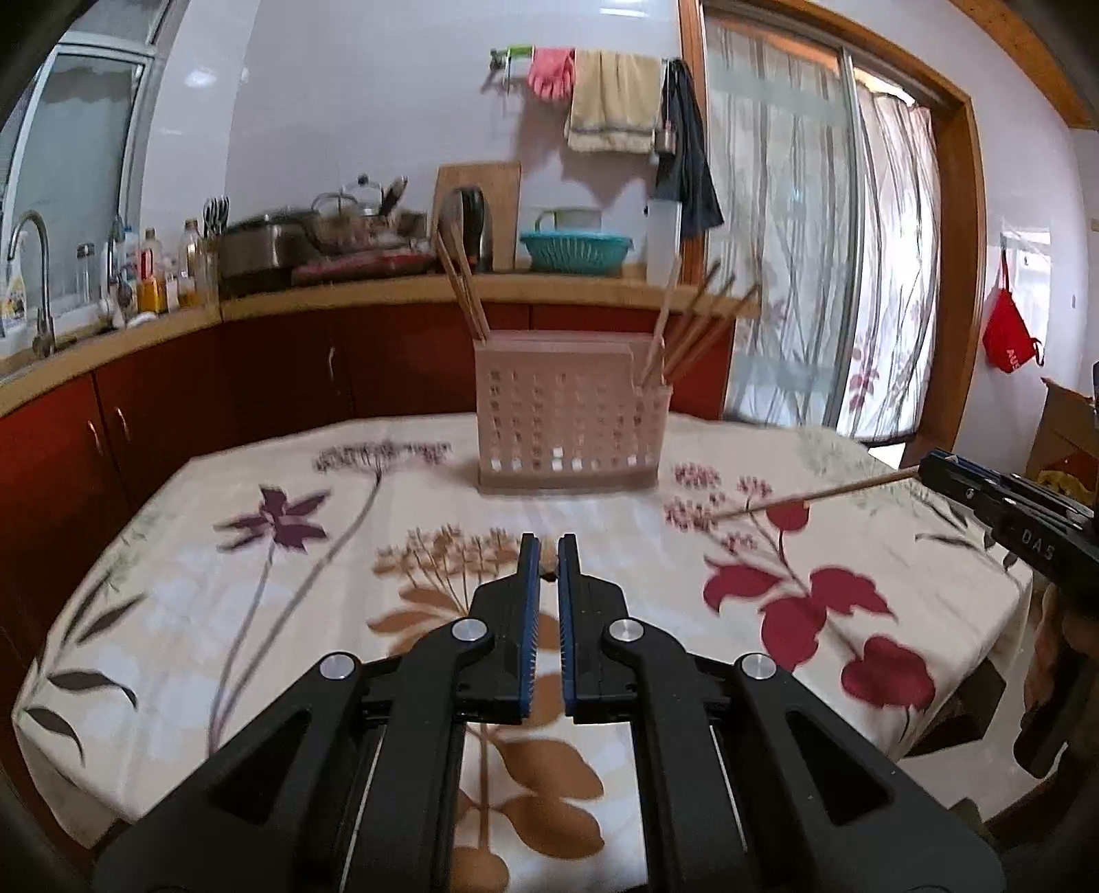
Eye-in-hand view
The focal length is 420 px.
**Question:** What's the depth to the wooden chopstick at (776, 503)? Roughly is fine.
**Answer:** Roughly 397 mm.

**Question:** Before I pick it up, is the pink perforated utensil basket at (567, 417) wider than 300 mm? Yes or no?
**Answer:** No.

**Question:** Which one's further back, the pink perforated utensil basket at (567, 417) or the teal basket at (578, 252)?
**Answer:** The teal basket.

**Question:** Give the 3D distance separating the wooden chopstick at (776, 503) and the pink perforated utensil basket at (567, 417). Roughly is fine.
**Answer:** Roughly 240 mm.

